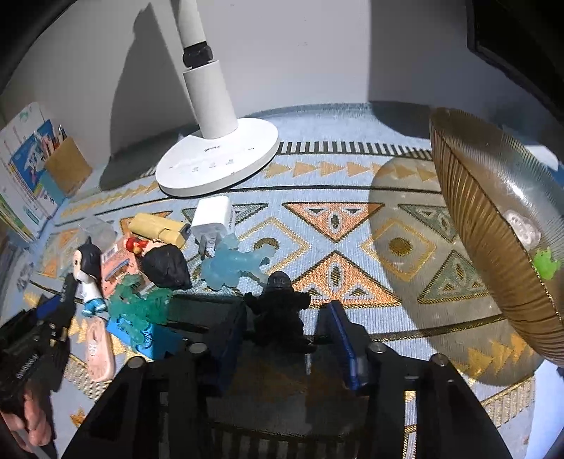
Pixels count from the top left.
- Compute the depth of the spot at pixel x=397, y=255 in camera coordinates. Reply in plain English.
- The estimated depth of the spot at pixel x=397, y=255 from the camera is 14.1 cm.
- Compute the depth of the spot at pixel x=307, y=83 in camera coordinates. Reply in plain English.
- The estimated depth of the spot at pixel x=307, y=83 from the camera is 23.8 cm.
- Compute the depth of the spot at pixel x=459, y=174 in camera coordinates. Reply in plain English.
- The estimated depth of the spot at pixel x=459, y=174 from the camera is 7.6 cm.
